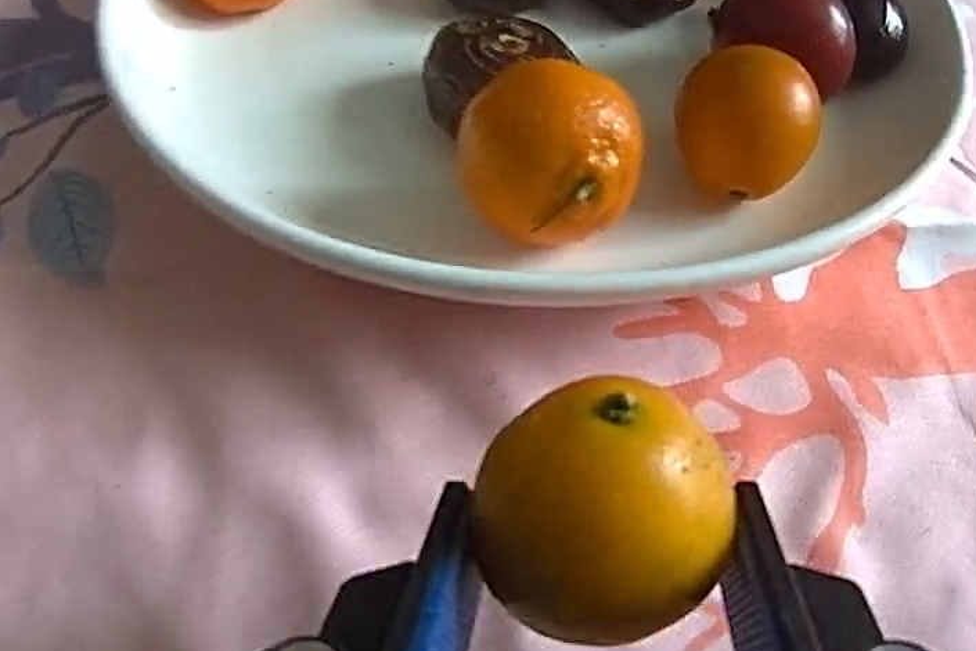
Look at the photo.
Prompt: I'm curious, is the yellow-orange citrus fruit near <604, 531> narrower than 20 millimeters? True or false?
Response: False

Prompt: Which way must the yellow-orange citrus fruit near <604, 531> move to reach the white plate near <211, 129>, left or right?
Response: Left

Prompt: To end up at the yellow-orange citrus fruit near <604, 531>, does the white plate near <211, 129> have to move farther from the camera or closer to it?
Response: Closer

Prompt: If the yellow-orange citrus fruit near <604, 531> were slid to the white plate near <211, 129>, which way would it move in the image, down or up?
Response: Up

